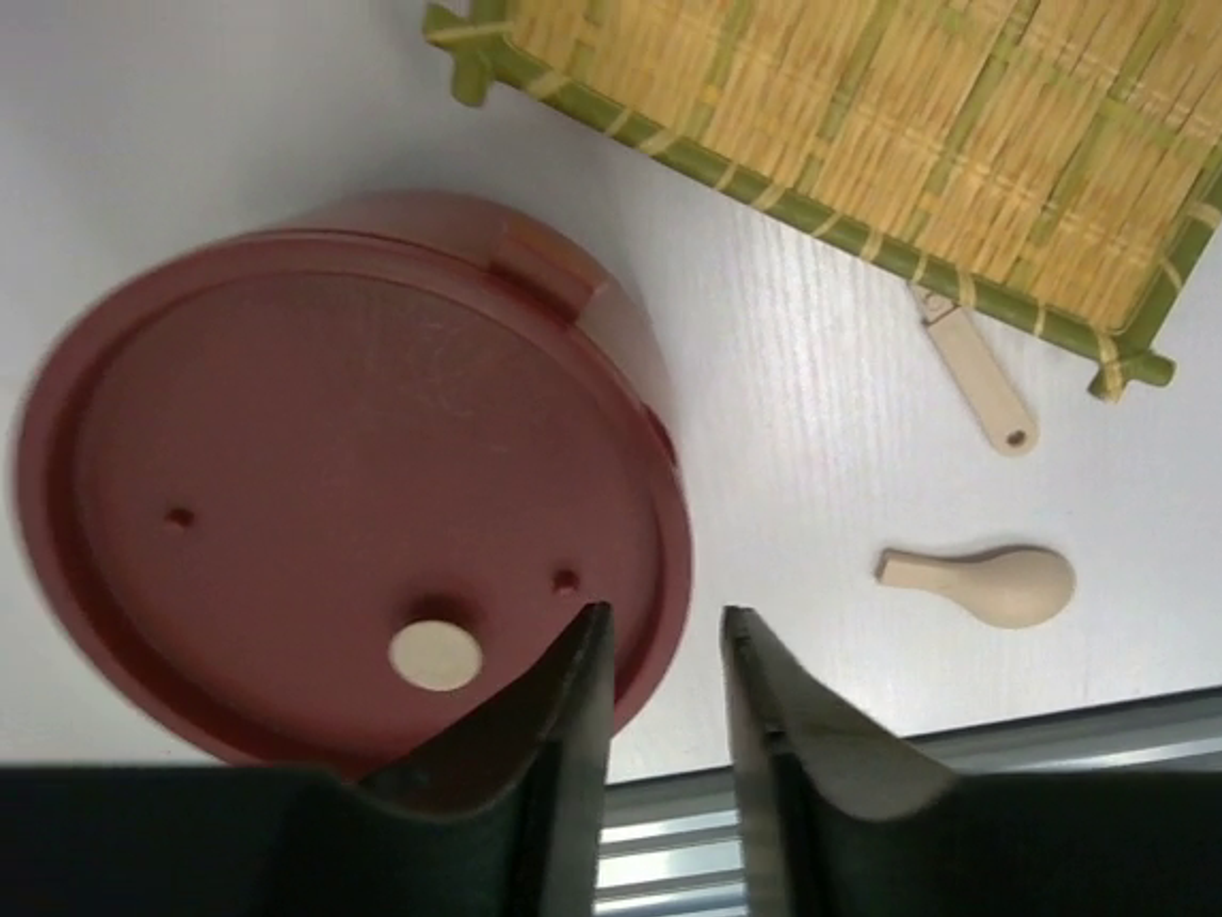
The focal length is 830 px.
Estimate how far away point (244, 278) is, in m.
0.155
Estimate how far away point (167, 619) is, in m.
0.198
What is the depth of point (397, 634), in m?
0.196
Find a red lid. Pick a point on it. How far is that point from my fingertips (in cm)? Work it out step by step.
Where the fingertips would meet: at (675, 627), depth: about 14.9 cm
Red lid: at (310, 442), depth: about 17.6 cm
Ahead = object depth - fingertip depth = 17.6 - 14.9 = 2.7 cm
Right of the fingertips: about -7.8 cm
Down from the fingertips: about -3.6 cm
Straight-line distance = sqrt(ahead^2 + right^2 + down^2) = sqrt(2.7^2 + (-7.8)^2 + (-3.6)^2) = 9.0 cm
